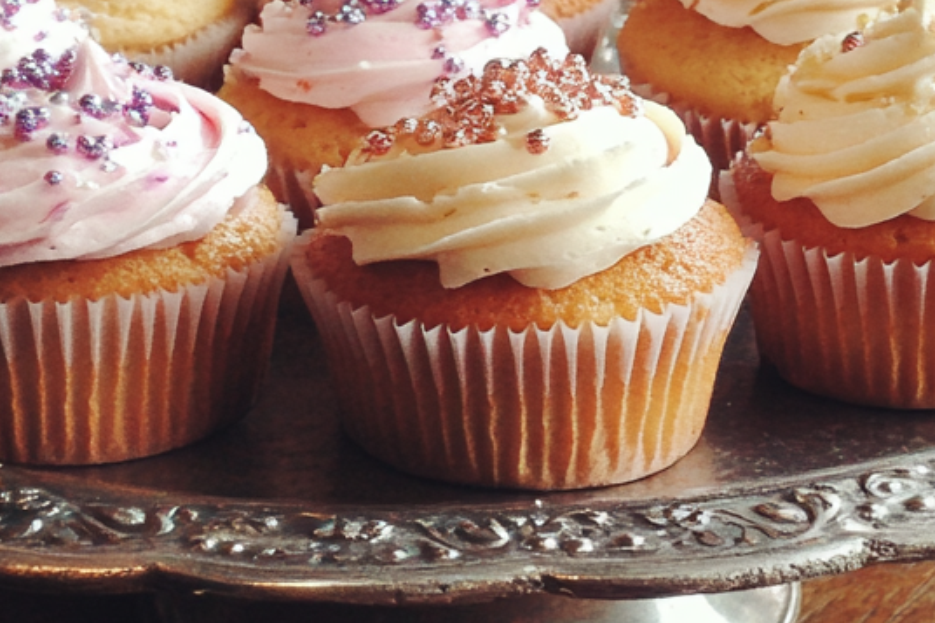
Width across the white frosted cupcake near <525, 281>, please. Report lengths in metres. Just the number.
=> 0.069
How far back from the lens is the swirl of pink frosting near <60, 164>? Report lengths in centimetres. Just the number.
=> 46.3
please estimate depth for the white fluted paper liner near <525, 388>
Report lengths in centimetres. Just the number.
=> 46.3
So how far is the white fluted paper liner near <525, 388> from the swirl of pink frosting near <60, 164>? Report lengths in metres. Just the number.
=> 0.083
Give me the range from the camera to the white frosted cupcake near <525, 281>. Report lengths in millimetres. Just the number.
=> 464
